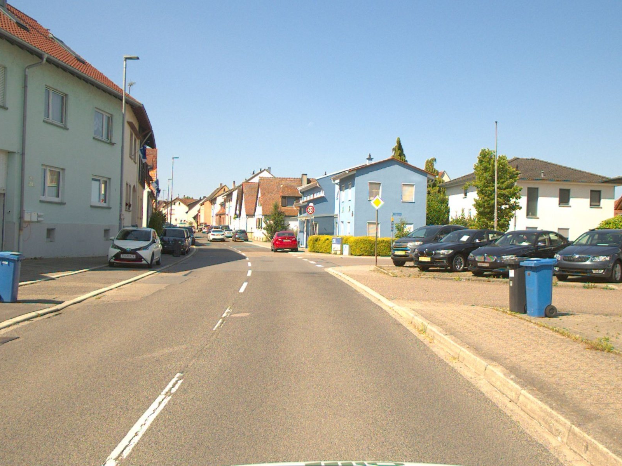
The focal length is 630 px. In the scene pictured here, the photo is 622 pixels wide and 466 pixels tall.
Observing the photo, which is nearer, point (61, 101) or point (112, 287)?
point (112, 287)

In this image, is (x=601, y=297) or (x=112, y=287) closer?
(x=601, y=297)

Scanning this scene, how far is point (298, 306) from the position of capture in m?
12.5

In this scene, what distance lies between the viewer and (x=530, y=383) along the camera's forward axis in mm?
5648

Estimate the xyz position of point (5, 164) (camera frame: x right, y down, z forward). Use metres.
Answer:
(-10.40, -2.23, 21.54)

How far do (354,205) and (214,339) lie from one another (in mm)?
37075

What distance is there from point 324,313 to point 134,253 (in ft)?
45.7

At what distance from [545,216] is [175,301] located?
3992 cm

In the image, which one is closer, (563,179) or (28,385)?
(28,385)

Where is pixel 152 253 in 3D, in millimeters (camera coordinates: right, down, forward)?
(-5985, 738, 23791)

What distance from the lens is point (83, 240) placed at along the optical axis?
26949 millimetres

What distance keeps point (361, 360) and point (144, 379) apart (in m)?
2.54

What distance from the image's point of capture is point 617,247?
17646 mm

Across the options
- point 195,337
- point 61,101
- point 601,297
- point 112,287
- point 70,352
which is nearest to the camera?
point 70,352

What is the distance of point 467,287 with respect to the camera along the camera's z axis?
1635 cm

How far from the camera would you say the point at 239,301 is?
13487mm

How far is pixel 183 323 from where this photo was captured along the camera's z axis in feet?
34.1

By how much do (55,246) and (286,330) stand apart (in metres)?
17.8

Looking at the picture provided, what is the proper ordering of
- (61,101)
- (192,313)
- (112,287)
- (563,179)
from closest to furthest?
(192,313) < (112,287) < (61,101) < (563,179)

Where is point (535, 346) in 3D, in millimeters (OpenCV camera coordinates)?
(2723, 1318, 7576)

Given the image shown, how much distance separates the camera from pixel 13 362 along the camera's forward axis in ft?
24.5

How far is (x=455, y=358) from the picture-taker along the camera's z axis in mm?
7639

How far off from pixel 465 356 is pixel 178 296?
336 inches
